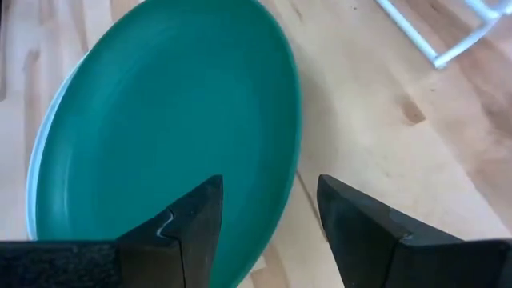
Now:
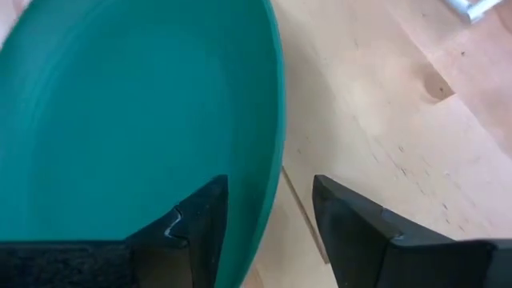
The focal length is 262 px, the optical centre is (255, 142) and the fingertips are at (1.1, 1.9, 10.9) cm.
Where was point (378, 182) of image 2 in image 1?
[367, 182]
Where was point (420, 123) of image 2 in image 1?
[400, 139]
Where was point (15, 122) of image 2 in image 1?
[82, 127]
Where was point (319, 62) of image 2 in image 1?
[326, 90]
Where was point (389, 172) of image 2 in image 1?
[376, 175]
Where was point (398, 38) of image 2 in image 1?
[386, 76]
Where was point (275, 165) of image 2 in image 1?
[292, 168]
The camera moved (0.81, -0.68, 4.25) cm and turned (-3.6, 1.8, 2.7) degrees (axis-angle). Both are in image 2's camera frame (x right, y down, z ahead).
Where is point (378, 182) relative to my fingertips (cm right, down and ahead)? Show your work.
Match in image 1: (367, 182)
Lens distortion: small
Without the rotation = (367, 182) rotated by (3.6, -1.8, -2.7) degrees = (358, 160)
Disparity in y = 160 − 182 = -22 px
Pixels from centre = 160 − 142 = 18 px
Depth = (focal length × move down − pixels from centre × move ahead) ÷ disparity = (262 × (-0.68) − 18 × 4.25) ÷ (-22) = (-178.16 − 76.5) ÷ (-22) = -254.66 ÷ (-22) = 11.6 cm
Right of the camera = (x − centre x) × depth ÷ focal length = (378 − 255) × 11.6 ÷ 262 = 5.4 cm
Down from the camera = (y − centre y) × depth ÷ focal length = (182 − 142) × 11.6 ÷ 262 = 1.8 cm
Offset = (right, down, depth) − fingertips = (5.4, 1.8, 11.6) − (1.1, 1.9, 10.9) = (4.3, -0.1, 0.7) cm
Between the fingers? maybe
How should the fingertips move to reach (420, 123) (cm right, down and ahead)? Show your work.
Match in image 1: (400, 139)
Lens distortion: small
Without the rotation = (400, 139) rotated by (3.6, -1.8, -2.7) degrees = (389, 116)
Disparity in x = 389 − 420 = -31 px
Pixels from centre = 389 − 255 = 134 px
Depth = (focal length × move right − pixels from centre × move ahead) ÷ disparity = (262 × 0.81 − 134 × 4.25) ÷ (-31) = (212.22 − 569.5) ÷ (-31) = -357.28 ÷ (-31) = 11.5 cm
Right of the camera = (x − centre x) × depth ÷ focal length = (420 − 255) × 11.5 ÷ 262 = 7.2 cm
Down from the camera = (y − centre y) × depth ÷ focal length = (123 − 142) × 11.5 ÷ 262 = -0.8 cm
Offset = (right, down, depth) − fingertips = (7.2, -0.8, 11.5) − (1.1, 1.9, 10.9) = (6.1, -2.7, 0.6) cm
Between the fingers? no
